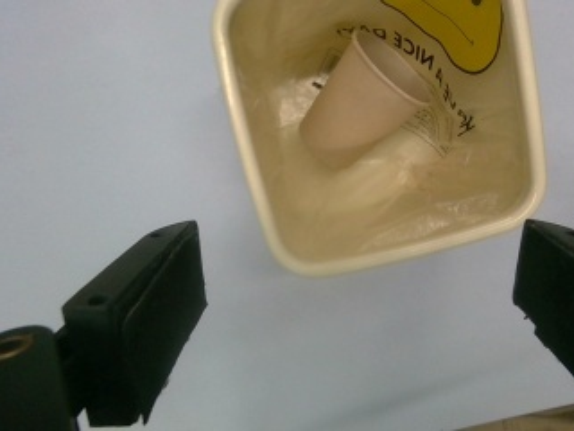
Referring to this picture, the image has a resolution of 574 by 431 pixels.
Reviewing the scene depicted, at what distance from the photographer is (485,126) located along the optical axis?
235 mm

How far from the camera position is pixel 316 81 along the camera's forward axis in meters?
0.324

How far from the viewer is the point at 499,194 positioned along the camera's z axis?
0.222 metres

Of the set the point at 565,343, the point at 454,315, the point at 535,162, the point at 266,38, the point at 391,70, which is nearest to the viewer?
the point at 565,343

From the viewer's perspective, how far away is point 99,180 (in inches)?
13.84

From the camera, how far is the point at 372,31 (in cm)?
28.4

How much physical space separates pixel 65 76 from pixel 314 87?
0.206 metres

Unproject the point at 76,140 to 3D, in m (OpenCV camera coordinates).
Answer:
(-0.178, -0.063, 0.346)

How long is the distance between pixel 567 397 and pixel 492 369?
0.305ft

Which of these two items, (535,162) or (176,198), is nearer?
(535,162)

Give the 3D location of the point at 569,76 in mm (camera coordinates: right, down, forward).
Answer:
(253, -125, 325)

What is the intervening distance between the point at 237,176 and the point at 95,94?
5.29 inches

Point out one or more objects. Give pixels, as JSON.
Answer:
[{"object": "thin plastic bag", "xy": [408, 211]}]

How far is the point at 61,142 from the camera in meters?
0.347

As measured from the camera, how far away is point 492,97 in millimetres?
220

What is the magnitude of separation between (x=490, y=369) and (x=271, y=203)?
31.3 centimetres

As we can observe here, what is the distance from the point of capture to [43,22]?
1.082 ft

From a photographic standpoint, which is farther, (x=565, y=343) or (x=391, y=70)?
(x=391, y=70)
